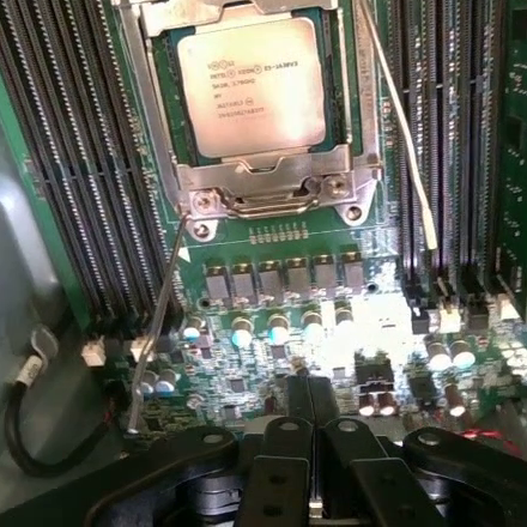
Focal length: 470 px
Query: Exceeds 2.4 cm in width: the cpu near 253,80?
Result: yes
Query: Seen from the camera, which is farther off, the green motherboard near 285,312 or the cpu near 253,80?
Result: the green motherboard
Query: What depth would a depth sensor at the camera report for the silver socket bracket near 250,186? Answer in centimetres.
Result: 16.2 cm
